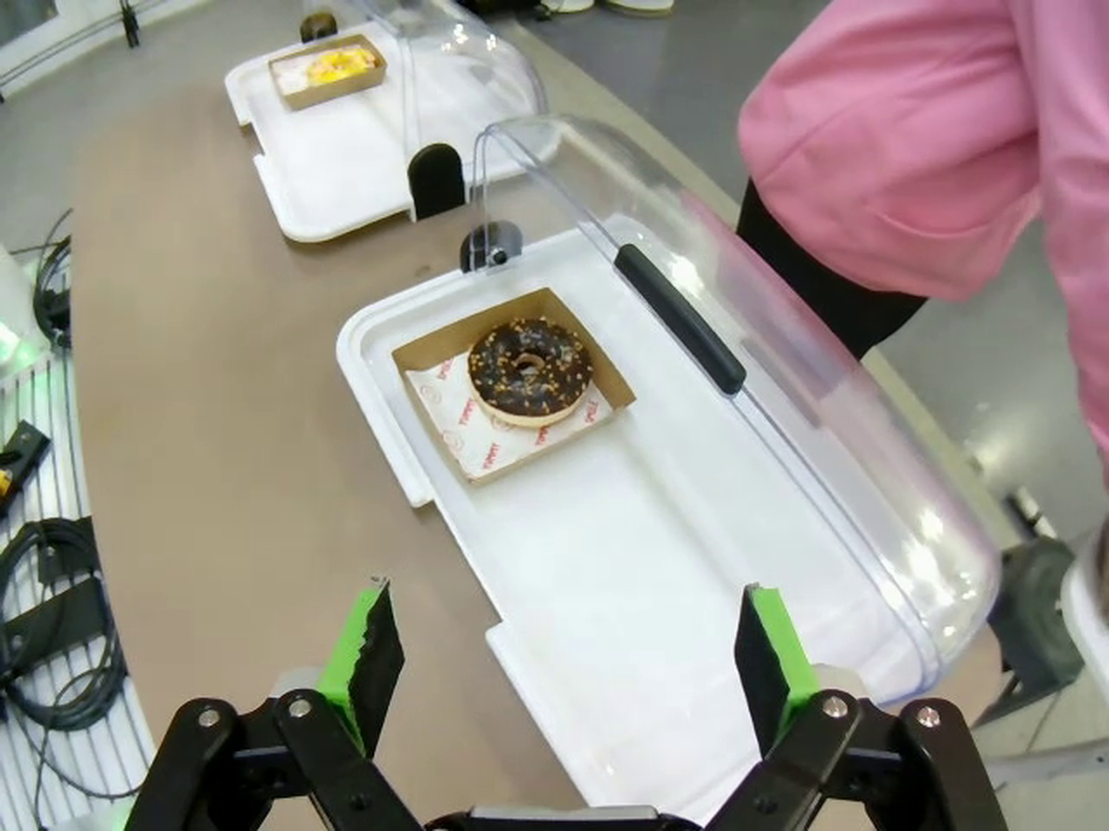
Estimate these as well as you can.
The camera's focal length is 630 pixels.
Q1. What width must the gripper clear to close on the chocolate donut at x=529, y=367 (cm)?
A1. 9.4

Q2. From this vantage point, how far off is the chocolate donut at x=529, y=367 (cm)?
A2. 47.7

